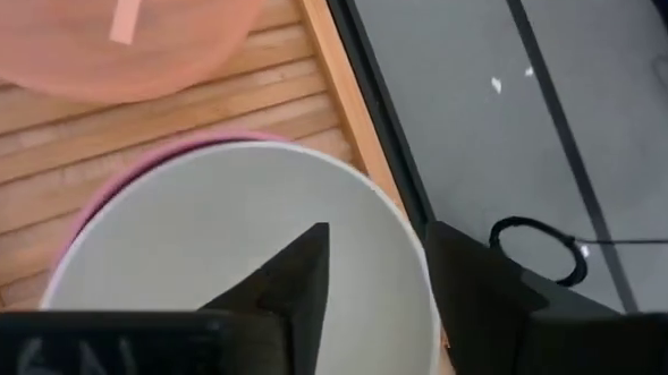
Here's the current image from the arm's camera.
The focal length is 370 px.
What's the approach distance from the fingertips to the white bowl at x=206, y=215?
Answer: 3 in
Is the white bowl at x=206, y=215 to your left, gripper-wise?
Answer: yep
